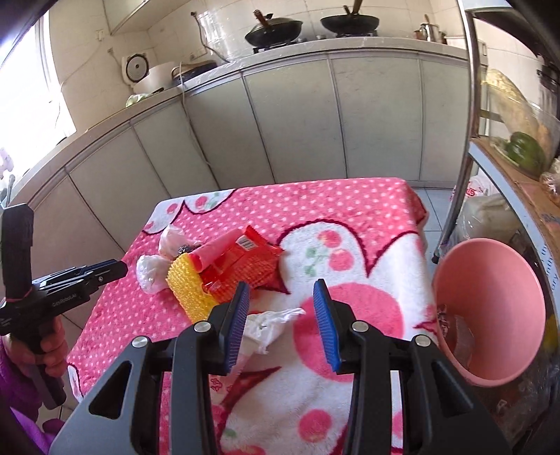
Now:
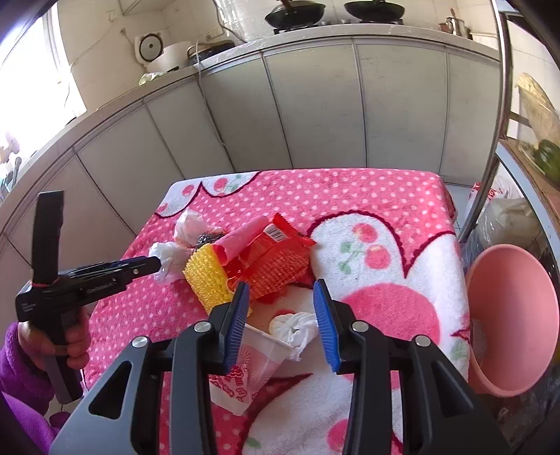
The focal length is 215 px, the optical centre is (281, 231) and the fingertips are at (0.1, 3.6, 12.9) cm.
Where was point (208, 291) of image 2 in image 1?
[186, 294]
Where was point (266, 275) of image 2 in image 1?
[237, 279]
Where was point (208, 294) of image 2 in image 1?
[186, 297]
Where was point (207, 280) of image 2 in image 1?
[185, 284]
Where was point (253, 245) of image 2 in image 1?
[227, 254]
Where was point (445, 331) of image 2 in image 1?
[408, 324]
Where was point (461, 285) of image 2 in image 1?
[422, 279]
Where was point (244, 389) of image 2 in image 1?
[218, 380]
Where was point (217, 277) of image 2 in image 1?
[193, 280]
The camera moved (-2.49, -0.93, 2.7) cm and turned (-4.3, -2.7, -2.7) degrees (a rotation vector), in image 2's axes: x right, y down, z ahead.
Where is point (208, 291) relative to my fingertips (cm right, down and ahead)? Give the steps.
Match in image 1: (186, 294)
Lens distortion: too large to triangulate
Depth by eye ≈ 18.3 cm
Right of the camera ≈ -6.6 cm
Down from the camera ≈ 5.5 cm
From the fingertips = (right, down, depth) - fingertips = (-6.6, 5.5, 18.3) - (0.1, 3.6, 12.9) = (-6.7, 1.9, 5.4) cm
Between the fingers? no
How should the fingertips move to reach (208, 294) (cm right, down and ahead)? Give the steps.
Match in image 1: (186, 297)
Lens distortion: too large to triangulate
Depth by eye ≈ 18.3 cm
Right of the camera ≈ -6.6 cm
Down from the camera ≈ 5.7 cm
From the fingertips = (right, down, depth) - fingertips = (-6.6, 5.7, 18.3) - (0.1, 3.6, 12.9) = (-6.7, 2.1, 5.4) cm
Between the fingers? no
